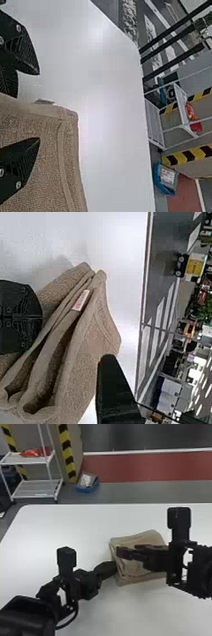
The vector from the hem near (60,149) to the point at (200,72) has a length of 2.38 m.
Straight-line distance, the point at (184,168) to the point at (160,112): 0.71 m.
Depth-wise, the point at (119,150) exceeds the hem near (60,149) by 0.14 m.
